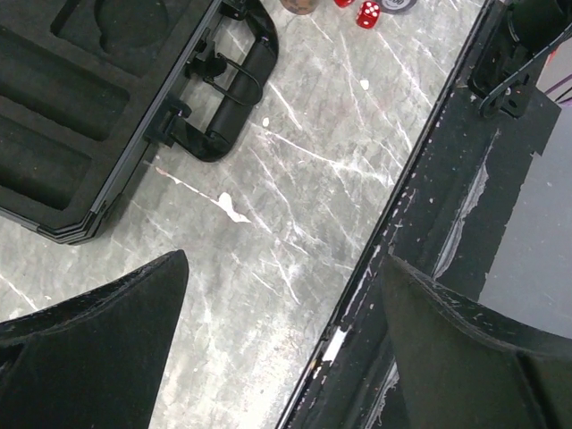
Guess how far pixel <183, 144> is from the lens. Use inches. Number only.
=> 11.4
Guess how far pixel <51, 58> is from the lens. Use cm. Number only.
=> 26.8
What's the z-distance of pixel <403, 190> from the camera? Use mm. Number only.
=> 366
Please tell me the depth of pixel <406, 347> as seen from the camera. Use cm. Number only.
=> 11.4
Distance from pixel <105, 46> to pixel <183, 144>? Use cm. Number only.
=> 9.1
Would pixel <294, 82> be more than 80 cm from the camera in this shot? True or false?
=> false
